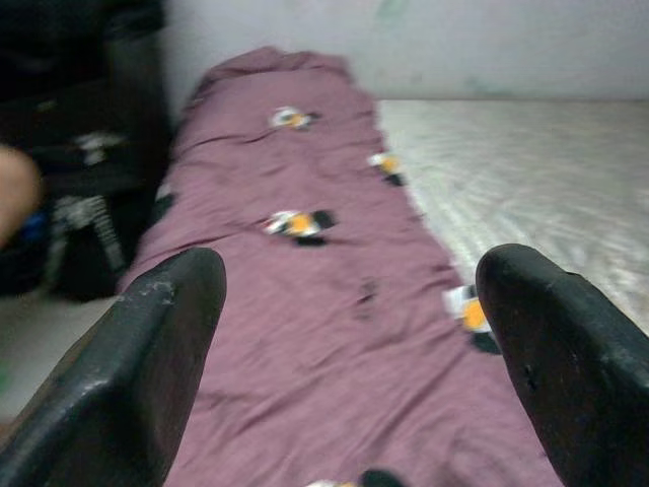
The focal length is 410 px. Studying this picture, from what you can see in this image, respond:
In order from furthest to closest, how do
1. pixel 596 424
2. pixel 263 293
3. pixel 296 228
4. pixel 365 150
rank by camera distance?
1. pixel 365 150
2. pixel 296 228
3. pixel 263 293
4. pixel 596 424

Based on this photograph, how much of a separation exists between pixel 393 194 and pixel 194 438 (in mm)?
582

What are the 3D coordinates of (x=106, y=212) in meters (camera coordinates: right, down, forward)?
(-0.541, -0.071, 1.035)

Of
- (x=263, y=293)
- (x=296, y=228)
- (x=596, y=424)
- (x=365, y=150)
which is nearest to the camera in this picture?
(x=596, y=424)

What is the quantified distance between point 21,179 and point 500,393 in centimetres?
85.7

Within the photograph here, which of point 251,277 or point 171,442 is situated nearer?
point 171,442

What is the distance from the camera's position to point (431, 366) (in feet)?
1.629

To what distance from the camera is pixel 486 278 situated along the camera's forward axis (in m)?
0.098

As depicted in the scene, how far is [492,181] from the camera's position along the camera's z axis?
36.45 inches

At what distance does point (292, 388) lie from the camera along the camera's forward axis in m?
0.472

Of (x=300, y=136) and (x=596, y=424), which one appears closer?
(x=596, y=424)

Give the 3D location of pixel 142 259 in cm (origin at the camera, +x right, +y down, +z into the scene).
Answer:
(-30.6, 3.1, 70.1)

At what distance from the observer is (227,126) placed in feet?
3.341

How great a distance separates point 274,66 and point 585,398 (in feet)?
4.225

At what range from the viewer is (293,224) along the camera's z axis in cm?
73.9

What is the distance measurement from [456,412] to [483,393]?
0.045m

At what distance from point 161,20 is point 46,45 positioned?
0.848ft

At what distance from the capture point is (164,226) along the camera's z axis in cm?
75.1

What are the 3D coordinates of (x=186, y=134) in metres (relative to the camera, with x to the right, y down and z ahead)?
(-0.345, -0.267, 1.040)

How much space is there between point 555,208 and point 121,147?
40.02 inches

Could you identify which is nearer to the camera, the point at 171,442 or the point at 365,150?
the point at 171,442

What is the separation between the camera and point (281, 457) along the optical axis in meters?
0.408

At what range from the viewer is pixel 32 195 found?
0.779 m
